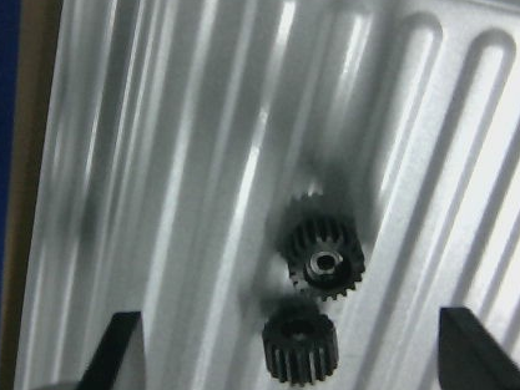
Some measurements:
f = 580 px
Move the end effector until it points at the ribbed silver tray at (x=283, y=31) — how far in each direction, sideways and vertical in centimeters?
Answer: Roughly 0.2 centimeters left and 8.3 centimeters up.
What's the distance from my viewpoint to the ribbed silver tray in centimeters?
Answer: The camera is 15.4 centimeters from the ribbed silver tray.
